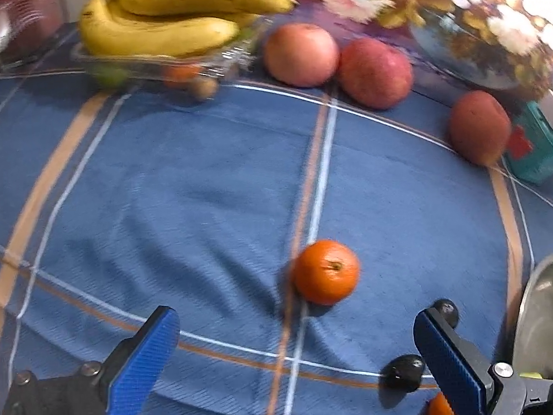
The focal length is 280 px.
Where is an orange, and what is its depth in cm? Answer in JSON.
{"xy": [326, 270], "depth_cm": 15.8}
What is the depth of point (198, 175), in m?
0.199
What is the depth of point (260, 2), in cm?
18.4
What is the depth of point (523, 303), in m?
0.169
